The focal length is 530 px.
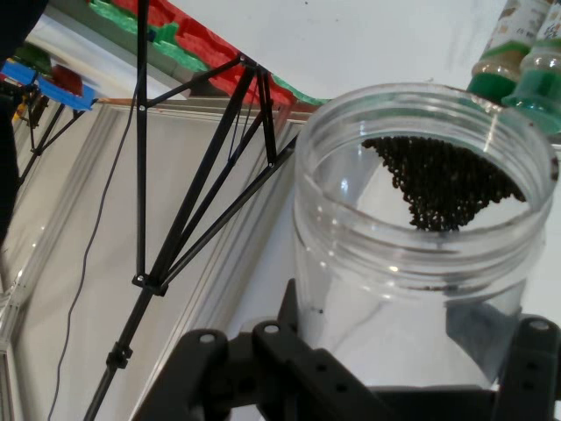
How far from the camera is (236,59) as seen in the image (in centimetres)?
94.4

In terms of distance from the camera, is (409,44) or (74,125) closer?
(409,44)

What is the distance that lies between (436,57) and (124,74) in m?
1.072

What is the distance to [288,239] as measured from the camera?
43.22 inches

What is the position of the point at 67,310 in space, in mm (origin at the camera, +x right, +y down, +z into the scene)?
(-868, 408, 2174)

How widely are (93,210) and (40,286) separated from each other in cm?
50.5

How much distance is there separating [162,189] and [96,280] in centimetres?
50.7

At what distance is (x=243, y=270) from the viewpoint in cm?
116.6

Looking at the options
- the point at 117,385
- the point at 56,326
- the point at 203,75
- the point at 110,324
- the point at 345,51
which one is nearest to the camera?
the point at 345,51

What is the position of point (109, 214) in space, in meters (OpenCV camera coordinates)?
(-0.713, 0.016, 2.215)

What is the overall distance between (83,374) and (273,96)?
124.6 cm

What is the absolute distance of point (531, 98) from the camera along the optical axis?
0.293 meters

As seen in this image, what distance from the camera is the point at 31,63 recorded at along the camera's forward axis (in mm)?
1691

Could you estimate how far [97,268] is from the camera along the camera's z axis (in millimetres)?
2089

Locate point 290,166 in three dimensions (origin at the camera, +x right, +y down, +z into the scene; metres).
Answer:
(0.022, -0.099, 1.181)

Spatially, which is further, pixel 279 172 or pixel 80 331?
pixel 80 331

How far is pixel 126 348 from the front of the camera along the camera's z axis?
0.949 m

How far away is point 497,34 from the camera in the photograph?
0.346m

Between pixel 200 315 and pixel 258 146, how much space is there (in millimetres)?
411

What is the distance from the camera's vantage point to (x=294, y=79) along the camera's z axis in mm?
796

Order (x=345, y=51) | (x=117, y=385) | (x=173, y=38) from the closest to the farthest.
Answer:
(x=345, y=51)
(x=173, y=38)
(x=117, y=385)

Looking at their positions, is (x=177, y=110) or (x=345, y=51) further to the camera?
(x=177, y=110)

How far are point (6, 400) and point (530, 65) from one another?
254.3 cm
